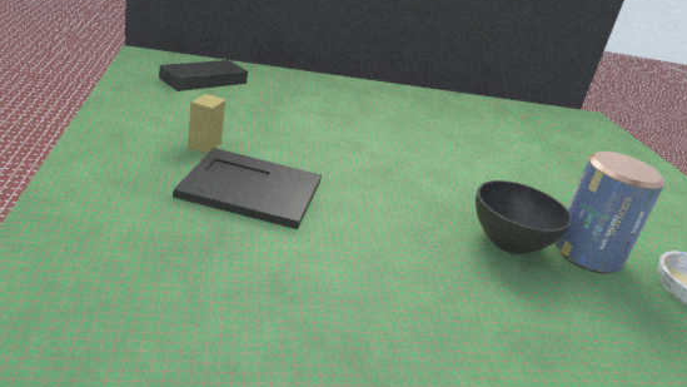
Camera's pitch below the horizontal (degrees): 29
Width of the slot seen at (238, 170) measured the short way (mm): 29
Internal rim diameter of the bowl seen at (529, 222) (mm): 94
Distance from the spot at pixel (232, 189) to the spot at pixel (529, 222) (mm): 324
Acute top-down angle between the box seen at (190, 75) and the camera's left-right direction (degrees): 44
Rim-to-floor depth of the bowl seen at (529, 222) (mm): 48
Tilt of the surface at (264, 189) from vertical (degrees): 88
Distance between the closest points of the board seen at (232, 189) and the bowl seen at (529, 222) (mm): 171
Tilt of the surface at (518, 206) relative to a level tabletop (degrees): 62
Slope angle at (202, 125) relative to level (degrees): 90
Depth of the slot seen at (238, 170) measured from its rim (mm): 3
